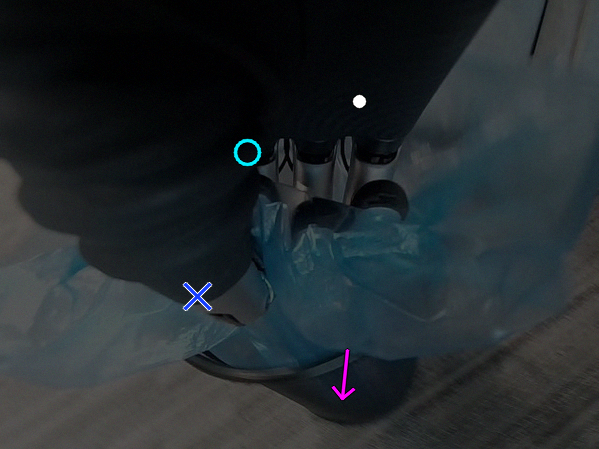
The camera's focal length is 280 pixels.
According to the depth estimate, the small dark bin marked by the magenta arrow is 0.190 m from the camera.
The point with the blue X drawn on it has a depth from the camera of 0.082 m.
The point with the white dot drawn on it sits 0.073 m from the camera.
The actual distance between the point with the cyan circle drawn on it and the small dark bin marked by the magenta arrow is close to 0.188 m.
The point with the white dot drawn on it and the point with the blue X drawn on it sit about 0.069 m from each other.
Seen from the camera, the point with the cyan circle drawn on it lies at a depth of 0.060 m.
